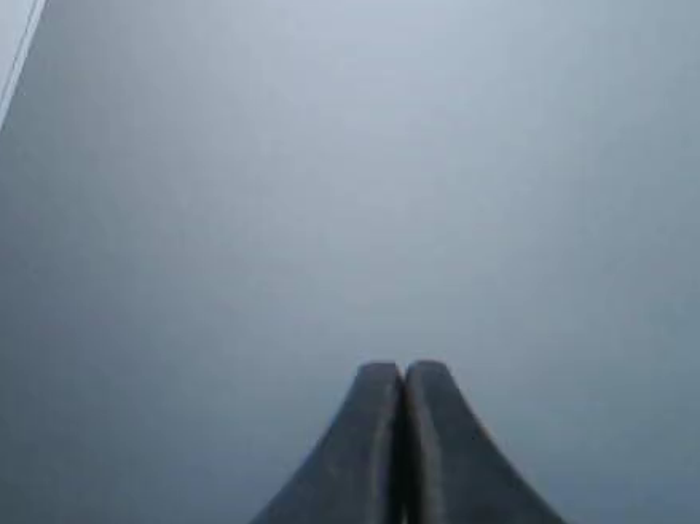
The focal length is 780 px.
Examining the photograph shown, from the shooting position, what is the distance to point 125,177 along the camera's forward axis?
1.04 metres

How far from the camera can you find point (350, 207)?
41.11 inches

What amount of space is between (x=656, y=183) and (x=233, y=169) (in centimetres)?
57.2

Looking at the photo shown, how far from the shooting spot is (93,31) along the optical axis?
1032mm

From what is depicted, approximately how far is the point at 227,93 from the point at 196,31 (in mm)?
91

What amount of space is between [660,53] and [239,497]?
819 millimetres

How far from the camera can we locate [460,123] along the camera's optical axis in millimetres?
1043

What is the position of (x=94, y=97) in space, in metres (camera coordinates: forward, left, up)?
(1.034, 0.331, 0.214)

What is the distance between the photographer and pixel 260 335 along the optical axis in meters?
1.05

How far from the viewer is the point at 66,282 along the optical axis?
3.419 ft

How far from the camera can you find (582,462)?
1.06 metres

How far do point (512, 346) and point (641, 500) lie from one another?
0.27m

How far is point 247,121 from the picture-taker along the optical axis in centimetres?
103.8

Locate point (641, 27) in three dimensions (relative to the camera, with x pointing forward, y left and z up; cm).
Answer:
(104.3, -39.9, 32.1)

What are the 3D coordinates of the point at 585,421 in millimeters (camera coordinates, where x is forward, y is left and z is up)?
(1059, -318, -214)

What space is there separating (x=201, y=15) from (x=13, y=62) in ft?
0.82

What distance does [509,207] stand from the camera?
1047mm

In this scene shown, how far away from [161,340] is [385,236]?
12.61 inches
